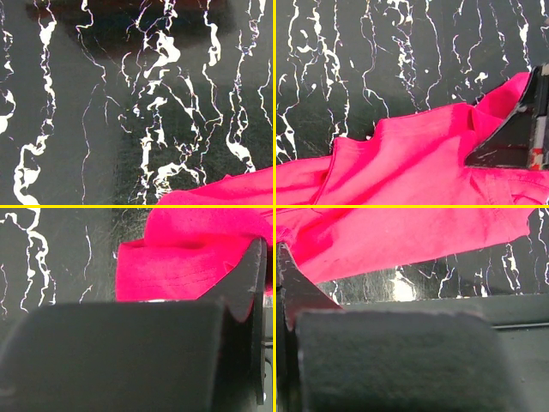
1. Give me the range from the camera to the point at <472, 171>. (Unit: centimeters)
39.1 cm.
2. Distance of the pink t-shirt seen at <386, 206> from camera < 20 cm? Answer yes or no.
No.
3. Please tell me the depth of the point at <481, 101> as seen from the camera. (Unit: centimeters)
42.7 cm.
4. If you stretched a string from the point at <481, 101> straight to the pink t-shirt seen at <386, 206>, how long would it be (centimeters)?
20.8 cm.
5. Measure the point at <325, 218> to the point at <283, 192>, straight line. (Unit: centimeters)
5.2 cm.
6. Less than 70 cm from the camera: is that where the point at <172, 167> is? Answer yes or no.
Yes.
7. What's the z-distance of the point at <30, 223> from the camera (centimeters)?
33.3 cm.
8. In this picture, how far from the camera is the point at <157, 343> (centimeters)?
3.7 cm.
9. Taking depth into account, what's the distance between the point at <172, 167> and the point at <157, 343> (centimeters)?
34.5 cm.
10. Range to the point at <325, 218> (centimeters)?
35.7 cm.
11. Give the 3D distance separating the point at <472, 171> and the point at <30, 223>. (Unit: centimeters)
48.5 cm.
